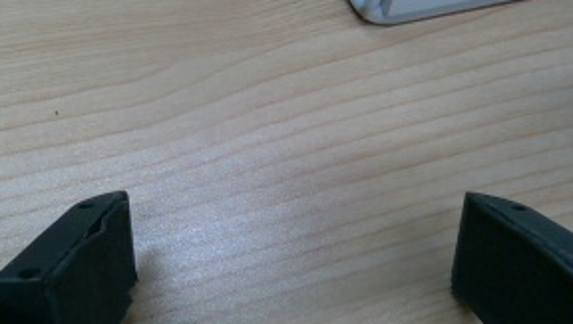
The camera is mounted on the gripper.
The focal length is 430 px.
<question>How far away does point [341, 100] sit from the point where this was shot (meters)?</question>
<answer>The camera is 0.134 m from point [341, 100].</answer>
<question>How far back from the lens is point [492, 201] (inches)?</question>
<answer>It's roughly 3.4 in from the lens.</answer>
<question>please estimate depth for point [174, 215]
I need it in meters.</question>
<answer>Roughly 0.110 m from the viewpoint.</answer>
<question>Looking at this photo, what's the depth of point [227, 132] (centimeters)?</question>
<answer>It's about 12.5 cm away.</answer>
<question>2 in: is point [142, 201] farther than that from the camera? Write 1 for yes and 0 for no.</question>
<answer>1</answer>
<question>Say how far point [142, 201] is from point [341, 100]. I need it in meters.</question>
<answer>Just about 0.066 m.</answer>
